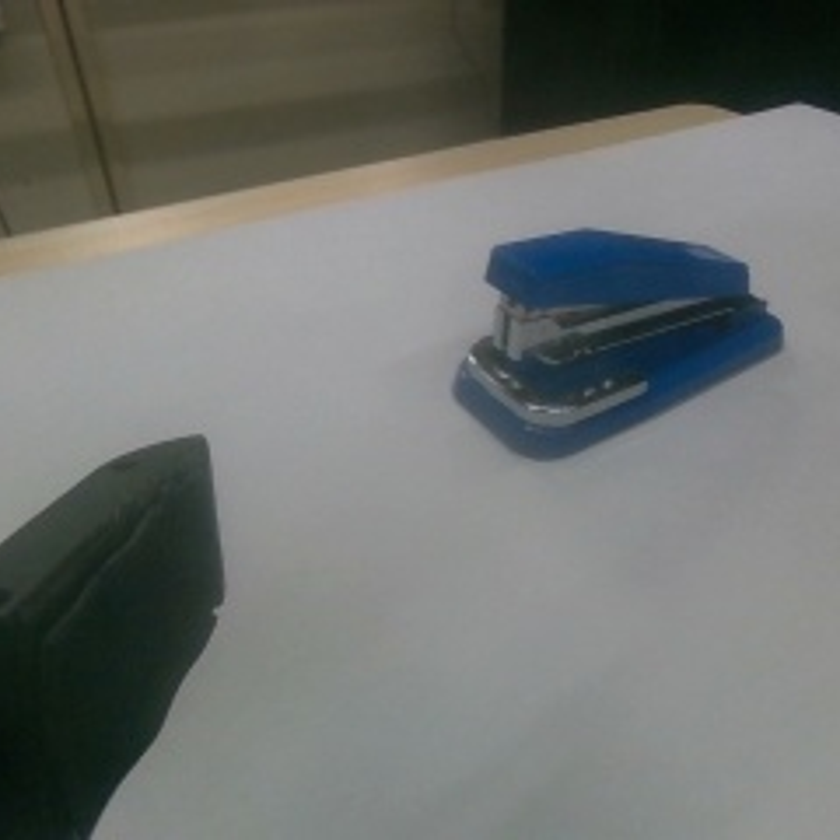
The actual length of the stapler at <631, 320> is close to 11cm.
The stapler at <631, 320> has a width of 7cm.
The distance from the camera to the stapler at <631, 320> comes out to 27cm.
